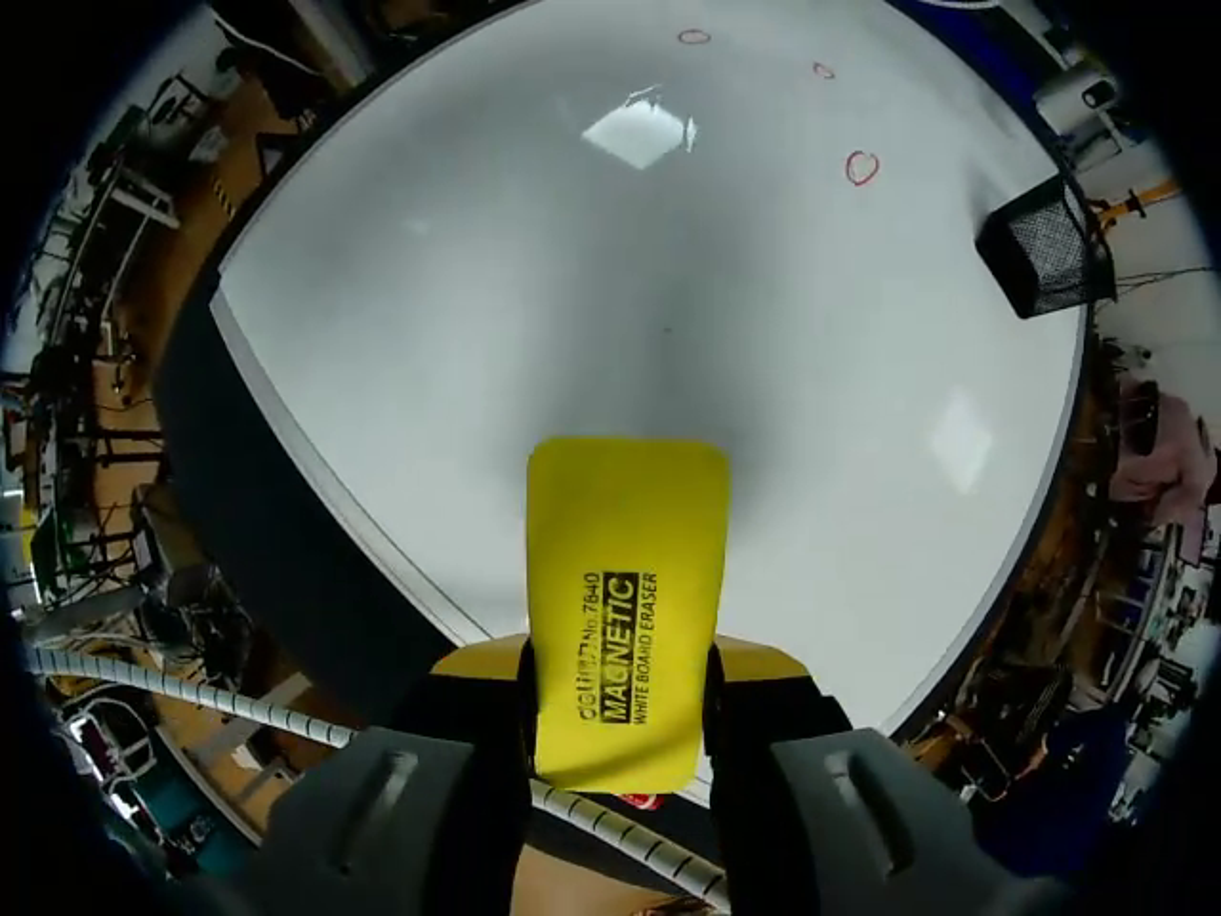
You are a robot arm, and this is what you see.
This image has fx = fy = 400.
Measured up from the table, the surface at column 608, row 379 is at 0.0 centimeters.
